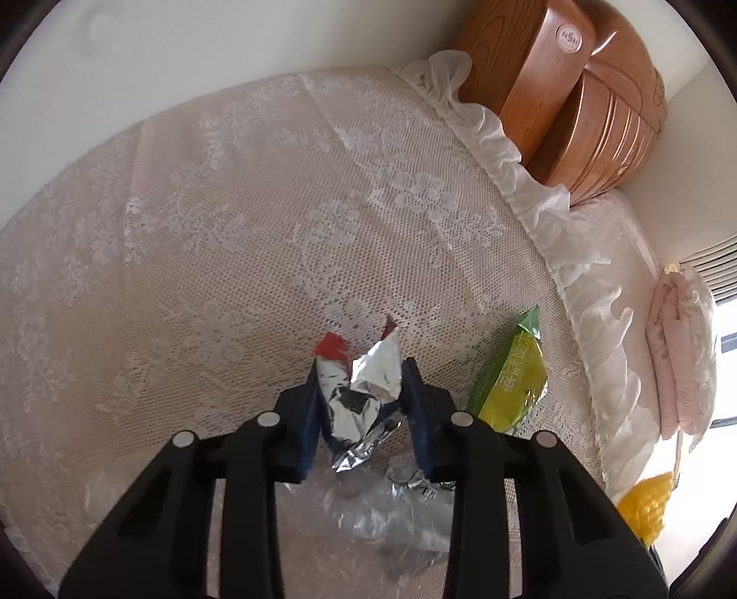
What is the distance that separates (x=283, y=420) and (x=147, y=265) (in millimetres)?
130

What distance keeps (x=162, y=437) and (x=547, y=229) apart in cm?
30.3

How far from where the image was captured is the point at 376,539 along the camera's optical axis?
0.118 metres

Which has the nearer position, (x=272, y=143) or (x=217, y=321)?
(x=217, y=321)

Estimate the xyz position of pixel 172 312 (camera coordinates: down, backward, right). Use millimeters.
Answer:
(7, -129, -104)

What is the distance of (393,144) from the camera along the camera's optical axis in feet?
0.639

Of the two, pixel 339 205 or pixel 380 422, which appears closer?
pixel 380 422

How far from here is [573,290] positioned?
0.188 m

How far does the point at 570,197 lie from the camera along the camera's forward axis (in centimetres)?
47.2

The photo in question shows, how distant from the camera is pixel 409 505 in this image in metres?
0.128

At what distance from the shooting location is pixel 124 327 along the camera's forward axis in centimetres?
11.9

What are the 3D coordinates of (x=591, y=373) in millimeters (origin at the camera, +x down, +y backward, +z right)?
(61, -175, 190)

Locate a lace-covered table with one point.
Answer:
(207, 240)

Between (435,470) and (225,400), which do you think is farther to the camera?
(225,400)

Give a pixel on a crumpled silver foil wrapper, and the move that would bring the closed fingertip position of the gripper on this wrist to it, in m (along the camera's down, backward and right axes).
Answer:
(369,392), offset (-0.001, 0.030, 0.002)

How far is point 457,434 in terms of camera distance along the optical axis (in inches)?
2.85

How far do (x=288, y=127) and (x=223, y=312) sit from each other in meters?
0.146

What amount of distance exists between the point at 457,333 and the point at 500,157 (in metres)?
0.168

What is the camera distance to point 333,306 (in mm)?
149
